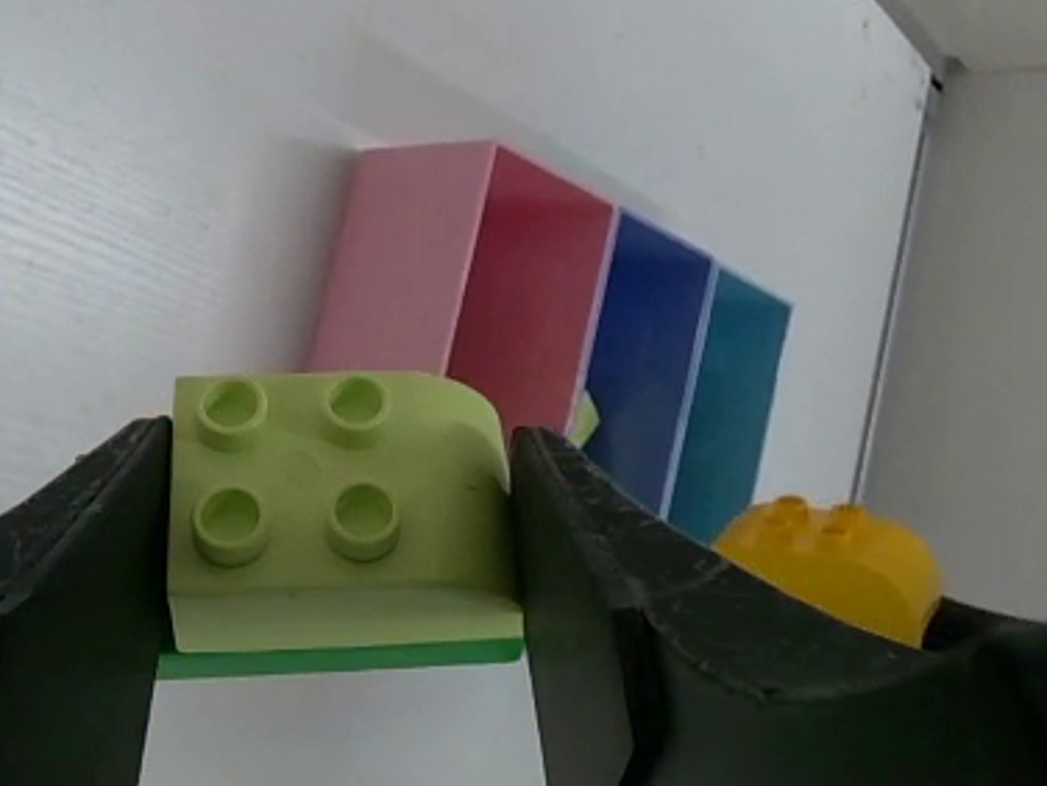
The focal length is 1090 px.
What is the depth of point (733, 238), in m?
0.611
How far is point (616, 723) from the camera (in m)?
0.077
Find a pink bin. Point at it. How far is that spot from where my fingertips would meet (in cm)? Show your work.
Where the fingertips would meet: at (341, 449), depth ≈ 14.9 cm
Pink bin: at (516, 299), depth ≈ 43.6 cm
Ahead = object depth − fingertip depth = 43.6 − 14.9 = 28.7 cm
Right of the fingertips ≈ 5.9 cm
Down from the fingertips ≈ -2.9 cm
Total distance = √(ahead² + right² + down²) = √(28.7² + 5.9² + (-2.9)²) = 29.4 cm
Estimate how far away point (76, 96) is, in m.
0.341
